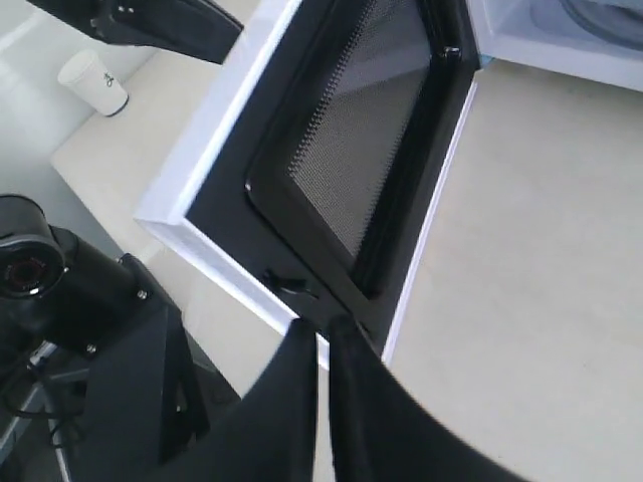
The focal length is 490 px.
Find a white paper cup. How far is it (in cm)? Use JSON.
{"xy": [95, 82], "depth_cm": 80.9}
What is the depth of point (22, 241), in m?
0.417
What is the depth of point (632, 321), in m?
0.345
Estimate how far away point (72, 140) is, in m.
0.874
